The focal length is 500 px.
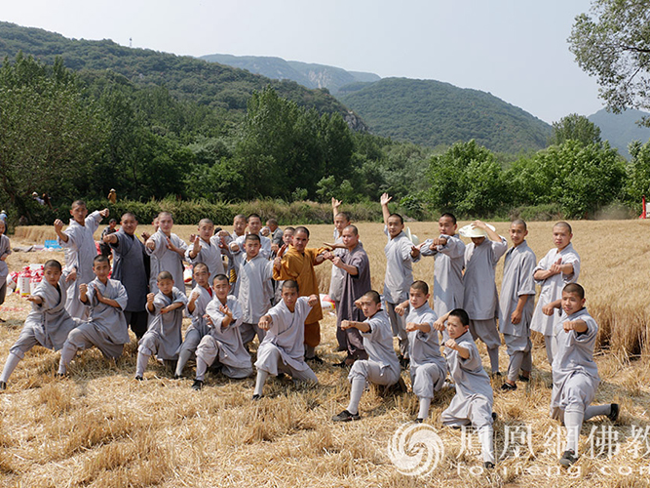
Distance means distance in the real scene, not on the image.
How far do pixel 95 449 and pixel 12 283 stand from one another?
1006 centimetres

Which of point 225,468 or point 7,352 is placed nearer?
point 225,468

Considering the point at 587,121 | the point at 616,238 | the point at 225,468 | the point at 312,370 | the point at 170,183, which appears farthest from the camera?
the point at 587,121

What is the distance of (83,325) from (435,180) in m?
51.4

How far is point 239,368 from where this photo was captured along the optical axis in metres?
6.79

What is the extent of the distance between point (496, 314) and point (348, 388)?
2.28 meters

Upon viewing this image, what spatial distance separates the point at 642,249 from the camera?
1606cm

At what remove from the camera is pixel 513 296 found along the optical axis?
6.66m

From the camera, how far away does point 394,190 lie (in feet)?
210

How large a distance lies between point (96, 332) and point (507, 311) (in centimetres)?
570

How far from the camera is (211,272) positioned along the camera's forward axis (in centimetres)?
890

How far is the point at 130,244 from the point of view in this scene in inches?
315

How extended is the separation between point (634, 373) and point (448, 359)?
115 inches

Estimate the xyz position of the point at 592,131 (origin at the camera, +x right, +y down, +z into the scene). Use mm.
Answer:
(40193, -16960, 76260)

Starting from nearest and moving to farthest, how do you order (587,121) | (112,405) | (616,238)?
(112,405)
(616,238)
(587,121)

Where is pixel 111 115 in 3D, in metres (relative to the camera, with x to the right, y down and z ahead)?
(-20.70, -12.43, 47.94)

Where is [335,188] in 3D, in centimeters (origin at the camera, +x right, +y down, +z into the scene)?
(120, -624, 5661)

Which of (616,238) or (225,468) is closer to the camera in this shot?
(225,468)

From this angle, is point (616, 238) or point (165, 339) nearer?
point (165, 339)

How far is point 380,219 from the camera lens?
148 ft

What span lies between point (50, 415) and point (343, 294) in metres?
3.99

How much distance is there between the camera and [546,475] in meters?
4.40

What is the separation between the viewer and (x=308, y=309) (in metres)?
6.76
